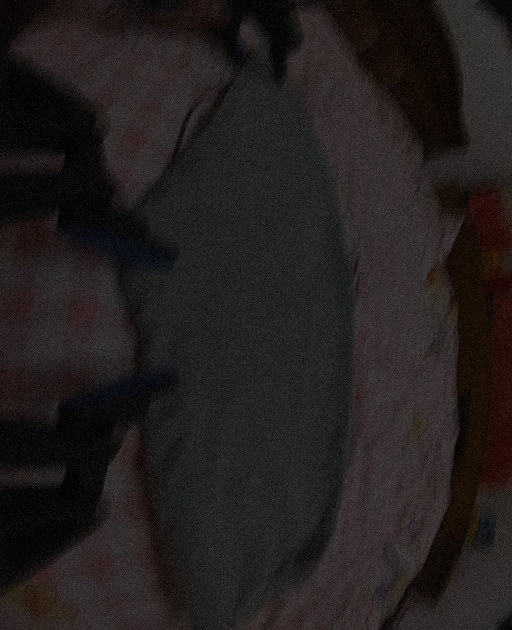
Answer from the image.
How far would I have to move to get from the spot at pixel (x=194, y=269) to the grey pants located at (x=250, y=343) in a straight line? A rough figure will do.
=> Straight line: 61 millimeters.
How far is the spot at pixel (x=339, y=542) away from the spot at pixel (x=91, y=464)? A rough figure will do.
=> The distance is about 342 millimeters.
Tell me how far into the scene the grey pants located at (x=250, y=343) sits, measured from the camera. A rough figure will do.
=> 182 millimeters.
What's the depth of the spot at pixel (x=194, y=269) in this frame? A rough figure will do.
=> Estimated at 156 millimeters.
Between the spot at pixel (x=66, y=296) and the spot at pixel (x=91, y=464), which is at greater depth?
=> The farther one is the spot at pixel (x=66, y=296).
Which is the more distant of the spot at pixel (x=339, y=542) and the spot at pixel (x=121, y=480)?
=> The spot at pixel (x=339, y=542).
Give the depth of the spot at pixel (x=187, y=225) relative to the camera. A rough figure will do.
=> Approximately 151 millimeters.
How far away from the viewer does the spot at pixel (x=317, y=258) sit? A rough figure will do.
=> Estimated at 247 millimeters.
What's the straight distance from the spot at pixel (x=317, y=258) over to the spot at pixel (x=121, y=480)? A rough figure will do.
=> Roughly 233 millimeters in a straight line.
